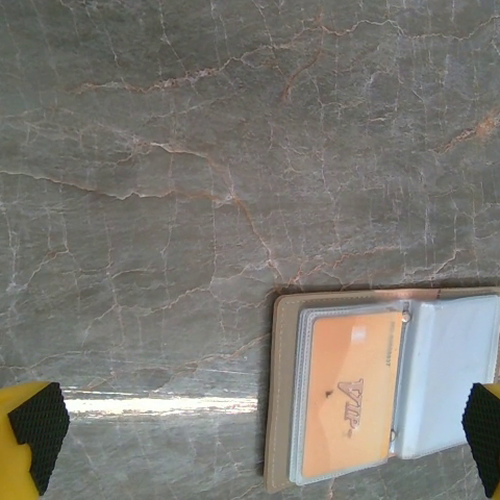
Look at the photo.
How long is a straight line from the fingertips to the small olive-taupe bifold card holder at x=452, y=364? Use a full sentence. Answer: From the end effector fingertips to the small olive-taupe bifold card holder at x=452, y=364 it is 0.181 m.
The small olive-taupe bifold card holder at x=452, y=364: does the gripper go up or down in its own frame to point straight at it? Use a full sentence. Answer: To aim directly at the small olive-taupe bifold card holder at x=452, y=364, the end effector must shift, in its own frame, down.
